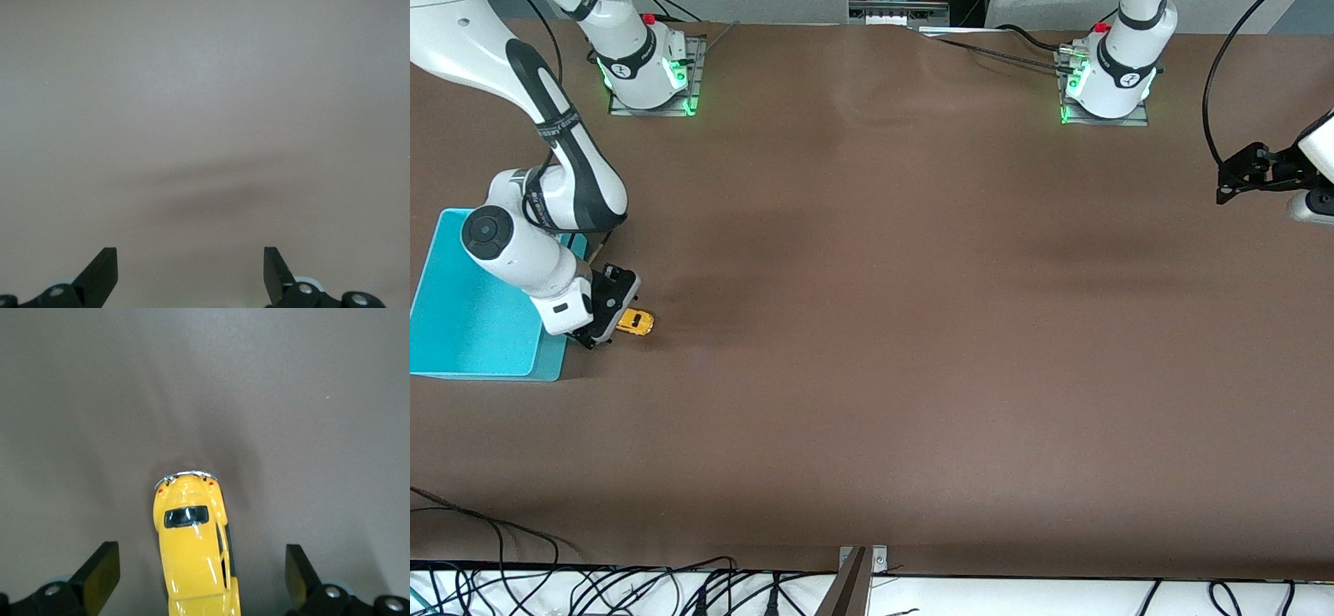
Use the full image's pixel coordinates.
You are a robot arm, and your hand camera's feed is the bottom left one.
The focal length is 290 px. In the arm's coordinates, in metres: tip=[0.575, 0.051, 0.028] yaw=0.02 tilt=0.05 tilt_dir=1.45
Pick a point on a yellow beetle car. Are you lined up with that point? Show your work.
Yellow beetle car: at (194, 553)
Spot straight below the gripper: (205, 547)
Offset right in the picture ≈ -0.005 m
Offset up in the picture ≈ -0.003 m
Picture right, in the arm's axes = (cos(yaw), sin(yaw)) = (cos(0.02), sin(0.02)) = (1.000, 0.020)
Picture up, in the arm's axes = (-sin(yaw), cos(yaw)) = (-0.020, 1.000)
Move = offset right × picture right + offset up × picture up = -0.005 × (1.000, 0.020) + (-0.003) × (-0.020, 1.000) = (-0.005, -0.003) m
Goal = tip + move = (0.575, 0.051) + (-0.005, -0.003) = (0.570, 0.048) m
Distance to move = √((-0.005)² + (-0.003)²) = 0.006 m
Lined up (within 0.02 m)? 0.006 < 0.02, so yes
